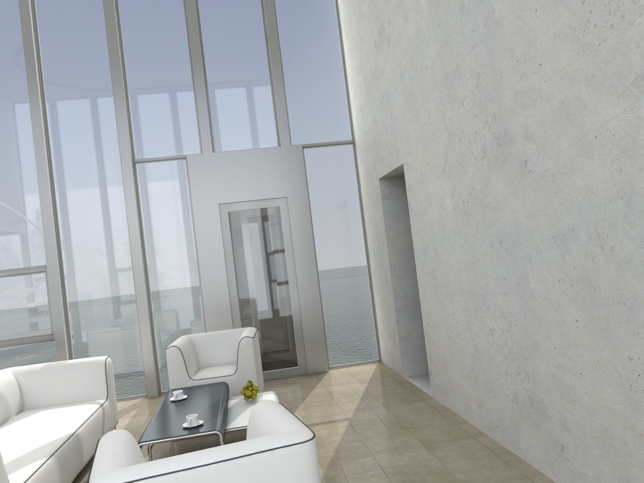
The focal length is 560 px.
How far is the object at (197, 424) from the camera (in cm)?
354.6
